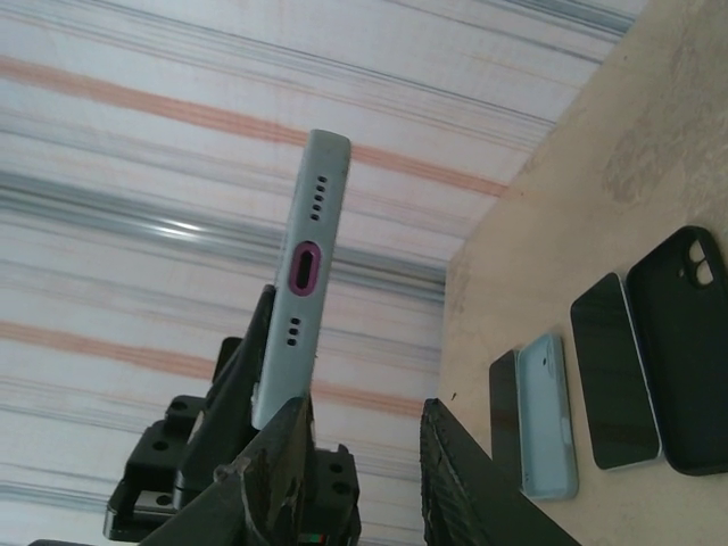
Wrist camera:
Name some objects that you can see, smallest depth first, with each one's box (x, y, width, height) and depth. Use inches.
black phone case: [626, 226, 102, 249], 11.7 in
black smartphone: [571, 273, 90, 197], 12.9 in
black smartphone: [489, 350, 33, 139], 19.8 in

